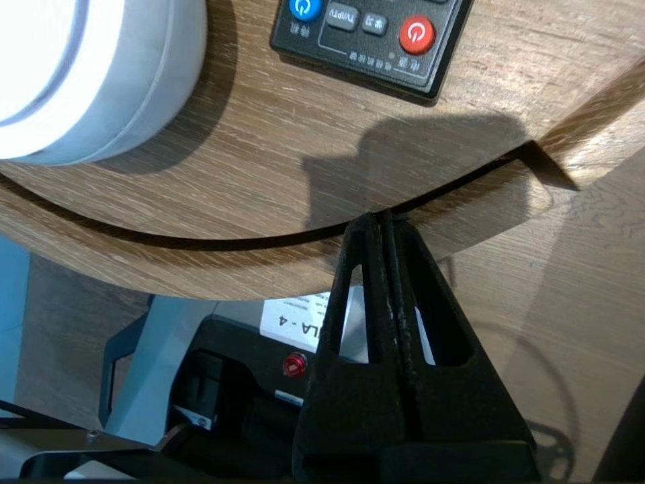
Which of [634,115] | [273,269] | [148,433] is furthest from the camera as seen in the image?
[148,433]

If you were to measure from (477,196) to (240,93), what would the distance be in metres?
0.081

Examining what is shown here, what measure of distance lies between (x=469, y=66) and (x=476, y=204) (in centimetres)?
3.9

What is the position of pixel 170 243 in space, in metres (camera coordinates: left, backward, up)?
(0.057, -0.164, 0.000)

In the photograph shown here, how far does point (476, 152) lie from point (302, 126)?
0.053 meters

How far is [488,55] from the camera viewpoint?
11.9 cm

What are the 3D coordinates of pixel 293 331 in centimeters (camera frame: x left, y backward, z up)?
(3.3, -48.7, -10.0)

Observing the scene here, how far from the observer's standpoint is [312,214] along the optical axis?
0.142 m

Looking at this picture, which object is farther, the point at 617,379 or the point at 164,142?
the point at 617,379

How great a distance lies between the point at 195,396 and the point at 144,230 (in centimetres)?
46.1

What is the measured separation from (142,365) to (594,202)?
63.4cm

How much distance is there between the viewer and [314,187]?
0.459 ft

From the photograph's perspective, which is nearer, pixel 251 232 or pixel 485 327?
pixel 251 232

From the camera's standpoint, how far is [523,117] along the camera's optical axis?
120 millimetres

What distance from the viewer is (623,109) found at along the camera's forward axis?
0.109 m

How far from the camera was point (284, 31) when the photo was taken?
11.9 centimetres

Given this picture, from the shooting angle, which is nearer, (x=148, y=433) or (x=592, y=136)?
(x=592, y=136)

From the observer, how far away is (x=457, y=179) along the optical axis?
0.428 ft

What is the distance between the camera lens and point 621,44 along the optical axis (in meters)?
0.110

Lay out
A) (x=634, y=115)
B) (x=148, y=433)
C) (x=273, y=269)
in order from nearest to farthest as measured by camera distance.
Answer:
(x=634, y=115) < (x=273, y=269) < (x=148, y=433)

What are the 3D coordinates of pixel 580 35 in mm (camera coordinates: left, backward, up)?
(-68, -112, 54)

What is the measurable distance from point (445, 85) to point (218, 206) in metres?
0.083

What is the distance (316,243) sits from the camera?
0.142 metres
